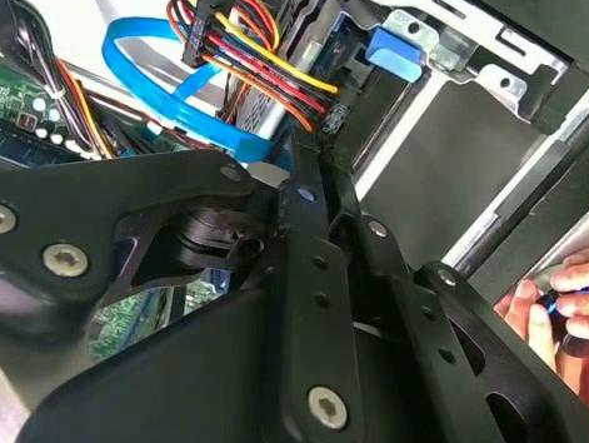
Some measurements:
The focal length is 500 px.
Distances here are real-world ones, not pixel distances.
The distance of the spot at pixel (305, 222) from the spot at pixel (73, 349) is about 5.3 cm.
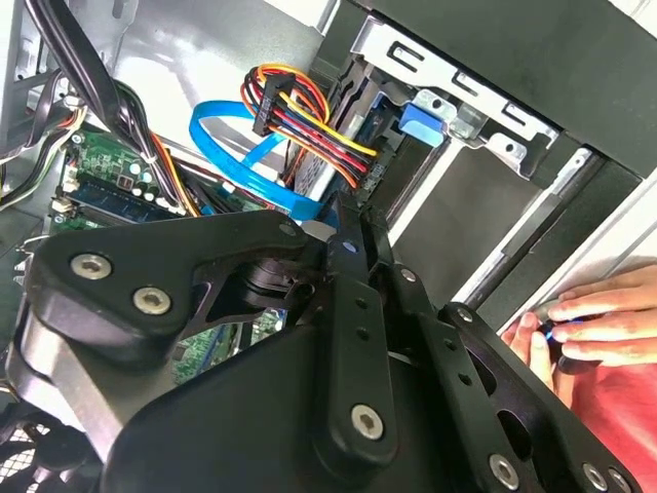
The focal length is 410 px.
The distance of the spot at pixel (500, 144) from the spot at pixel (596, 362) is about 34.1 cm.
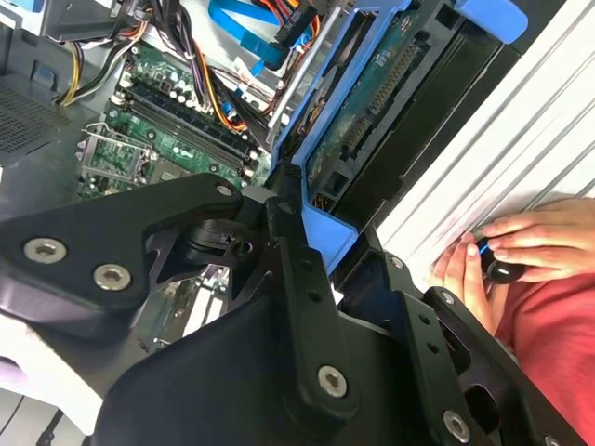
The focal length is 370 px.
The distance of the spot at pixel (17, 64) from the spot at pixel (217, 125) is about 21.3 cm.
